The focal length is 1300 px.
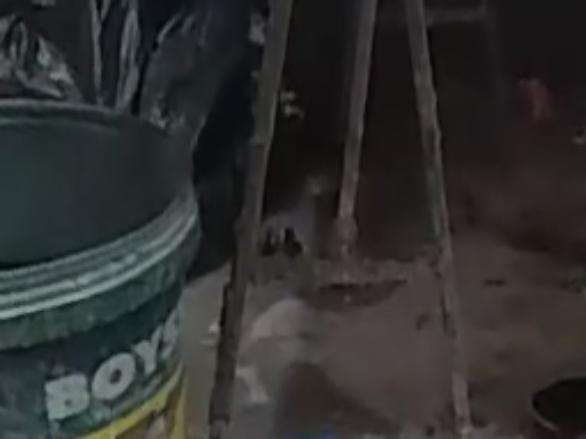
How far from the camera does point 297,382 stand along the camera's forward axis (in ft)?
4.176

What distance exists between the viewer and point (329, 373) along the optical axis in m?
1.290

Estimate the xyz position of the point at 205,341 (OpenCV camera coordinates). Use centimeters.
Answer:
(-9.0, 12.6, 133.2)

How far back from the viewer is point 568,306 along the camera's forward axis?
140.3cm

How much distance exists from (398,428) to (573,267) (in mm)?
385

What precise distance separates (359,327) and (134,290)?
1.711ft

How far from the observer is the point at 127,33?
5.453 feet

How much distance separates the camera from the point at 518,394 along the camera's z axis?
129.8 centimetres

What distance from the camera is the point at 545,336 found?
1.356 m

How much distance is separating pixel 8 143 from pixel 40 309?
0.271 metres

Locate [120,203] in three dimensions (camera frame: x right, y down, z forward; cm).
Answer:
(-14.5, -1.3, 109.0)

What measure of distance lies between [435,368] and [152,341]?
0.450 meters

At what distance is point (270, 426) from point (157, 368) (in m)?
0.273

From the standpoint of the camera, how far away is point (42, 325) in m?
0.828

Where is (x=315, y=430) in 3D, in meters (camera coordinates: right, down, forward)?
(0.021, 0.195, 1.183)

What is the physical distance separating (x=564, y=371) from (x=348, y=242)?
0.380 metres

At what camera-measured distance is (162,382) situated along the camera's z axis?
0.947 metres

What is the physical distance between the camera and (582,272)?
145.7 centimetres
